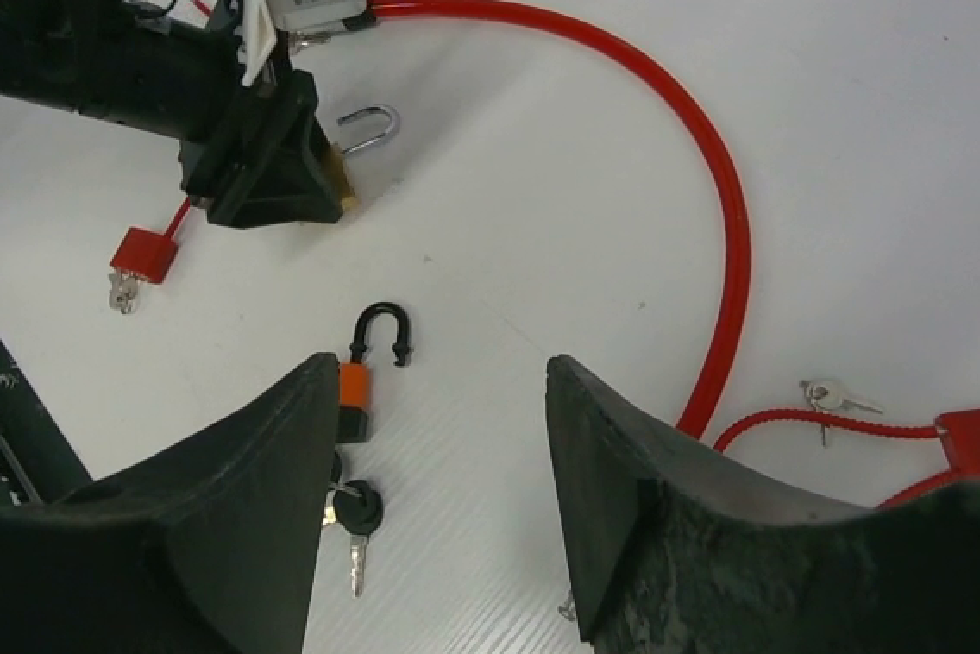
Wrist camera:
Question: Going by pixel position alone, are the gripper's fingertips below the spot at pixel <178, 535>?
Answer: no

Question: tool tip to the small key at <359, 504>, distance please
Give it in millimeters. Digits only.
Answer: 226

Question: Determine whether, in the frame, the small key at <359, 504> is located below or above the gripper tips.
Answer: below

